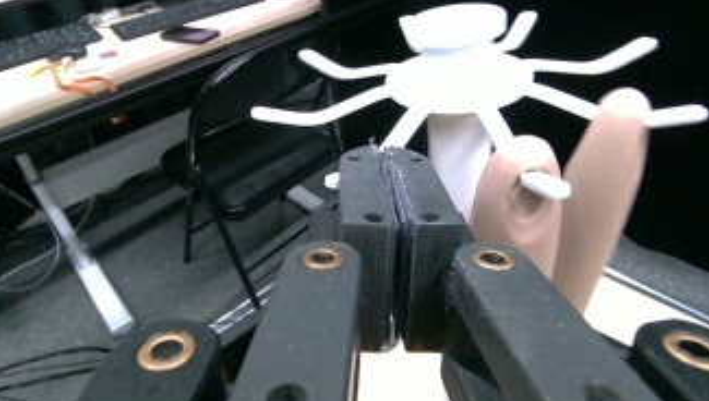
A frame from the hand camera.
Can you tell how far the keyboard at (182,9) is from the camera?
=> Its depth is about 139.8cm.
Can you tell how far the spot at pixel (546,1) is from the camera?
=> Its depth is about 123.2cm.
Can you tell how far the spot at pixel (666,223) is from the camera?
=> Its depth is about 132.3cm.
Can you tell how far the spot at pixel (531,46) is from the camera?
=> Its depth is about 133.8cm.
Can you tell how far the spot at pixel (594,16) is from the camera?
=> Its depth is about 116.4cm.
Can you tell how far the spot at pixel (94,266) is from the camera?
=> Its depth is about 156.7cm.
